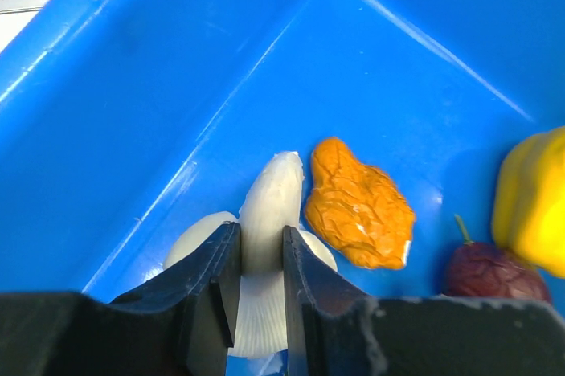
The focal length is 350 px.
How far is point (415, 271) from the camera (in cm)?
23.4
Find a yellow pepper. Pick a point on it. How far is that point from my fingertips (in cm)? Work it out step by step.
Where the fingertips would meet: pixel (261, 231), depth ≈ 14.9 cm
Yellow pepper: pixel (550, 213), depth ≈ 19.7 cm
Ahead = object depth − fingertip depth = 19.7 − 14.9 = 4.8 cm
Right of the fingertips ≈ 16.3 cm
Down from the fingertips ≈ -0.5 cm
Total distance = √(ahead² + right² + down²) = √(4.8² + 16.3² + (-0.5)²) = 17.0 cm
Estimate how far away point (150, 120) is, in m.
0.173
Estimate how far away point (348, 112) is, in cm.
24.1
